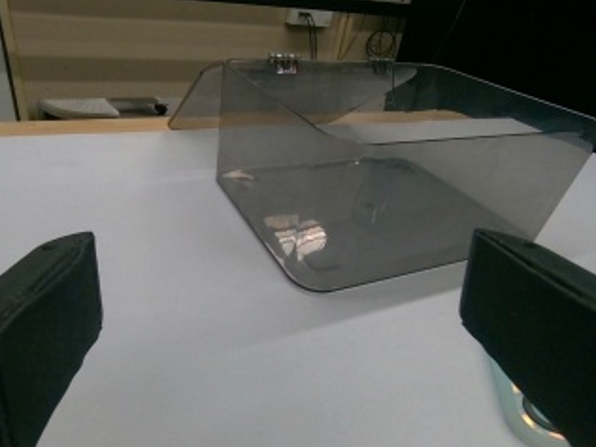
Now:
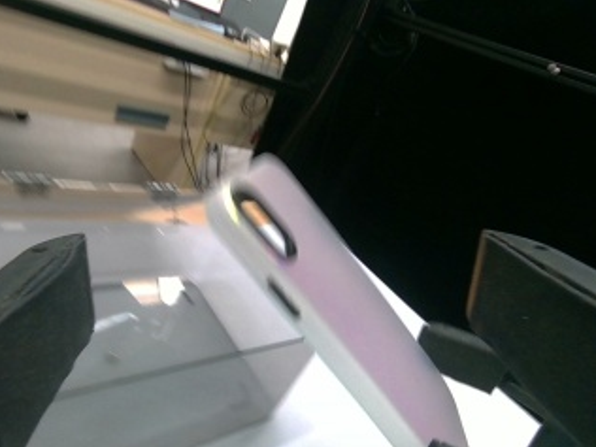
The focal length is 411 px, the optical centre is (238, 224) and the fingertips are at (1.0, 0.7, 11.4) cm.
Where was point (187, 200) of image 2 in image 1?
[402, 69]
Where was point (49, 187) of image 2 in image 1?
[299, 63]
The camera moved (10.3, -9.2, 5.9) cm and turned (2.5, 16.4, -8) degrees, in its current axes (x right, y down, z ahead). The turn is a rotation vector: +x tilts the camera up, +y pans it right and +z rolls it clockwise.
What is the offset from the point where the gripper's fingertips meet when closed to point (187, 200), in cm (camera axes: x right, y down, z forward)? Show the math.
Match in image 1: (402, 69)
Lens distortion: small
Corrected for the turn = (402, 69) rotated by (-2.5, -16.4, 8) degrees = (292, 114)
Parallax in x = 292 − 187 = 105 px
Pixels from centre = 292 − 238 = 54 px
Depth = (focal length × move right − pixels from centre × move ahead) / parallax = (411 × 10.3 − 54 × 5.9) / 105 = (4233.3 − 318.6) / 105 = 3914.7 / 105 = 37.3 cm
Right of the camera = (x − centre x) × depth / focal length = (187 − 238) × 37.3 / 411 = -4.6 cm
Down from the camera = (y − centre y) × depth / focal length = (200 − 224) × 37.3 / 411 = -2.2 cm
From the fingertips = (right, down, depth) − fingertips = (-4.6, -2.2, 37.3) − (1.0, 0.7, 11.4) = (-5.6, -2.9, 25.9) cm
If I closed now, would that point be between the fingertips? no
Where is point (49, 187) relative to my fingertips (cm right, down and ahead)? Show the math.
Match in image 1: (299, 63)
Lens distortion: small
Corrected for the turn = (299, 63) rotated by (-2.5, -16.4, 8) degrees = (201, 86)
Parallax in x = 201 − 49 = 152 px
Pixels from centre = 201 − 238 = -37 px
Depth = (focal length × move right − pixels from centre × move ahead) / parallax = (411 × 10.3 − (-37) × 5.9) / 152 = (4233.3 − (-218.3)) / 152 = 4451.6 / 152 = 29.3 cm
Right of the camera = (x − centre x) × depth / focal length = (49 − 238) × 29.3 / 411 = -13.5 cm
Down from the camera = (y − centre y) × depth / focal length = (187 − 224) × 29.3 / 411 = -2.6 cm
From the fingertips = (right, down, depth) − fingertips = (-13.5, -2.6, 29.3) − (1.0, 0.7, 11.4) = (-14.5, -3.3, 17.9) cm
If I closed now, would that point be between the fingertips? no
